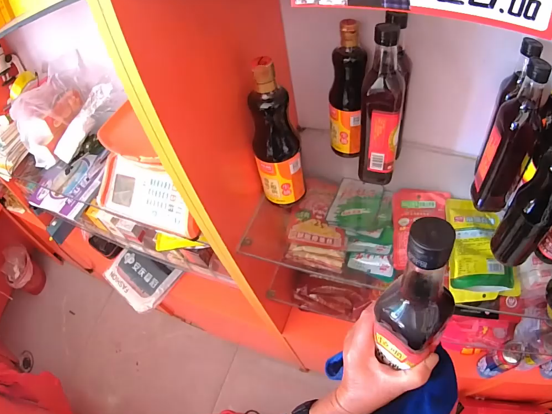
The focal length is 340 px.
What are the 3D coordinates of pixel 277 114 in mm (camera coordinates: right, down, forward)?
(0, -118, 422)

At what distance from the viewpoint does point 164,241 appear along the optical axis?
65.7 centimetres

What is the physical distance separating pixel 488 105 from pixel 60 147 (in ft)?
2.914

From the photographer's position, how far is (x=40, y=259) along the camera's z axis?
65.89 inches

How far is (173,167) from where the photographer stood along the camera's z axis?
0.357 m

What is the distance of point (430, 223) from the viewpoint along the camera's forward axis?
20.4cm

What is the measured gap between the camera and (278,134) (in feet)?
1.442

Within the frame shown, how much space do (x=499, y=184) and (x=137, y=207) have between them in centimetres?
58.6

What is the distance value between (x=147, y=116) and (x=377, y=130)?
0.997 feet

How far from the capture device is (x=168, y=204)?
52.5 centimetres

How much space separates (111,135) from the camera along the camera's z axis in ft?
1.870

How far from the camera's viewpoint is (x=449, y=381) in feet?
1.030

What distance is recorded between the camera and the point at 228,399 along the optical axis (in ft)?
4.087

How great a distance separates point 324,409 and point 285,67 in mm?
506

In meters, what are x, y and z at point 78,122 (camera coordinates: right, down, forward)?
(-0.452, -0.182, 0.655)

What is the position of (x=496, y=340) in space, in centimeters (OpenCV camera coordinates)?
(51.8, 33.2, 64.3)

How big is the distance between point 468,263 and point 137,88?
0.599 meters
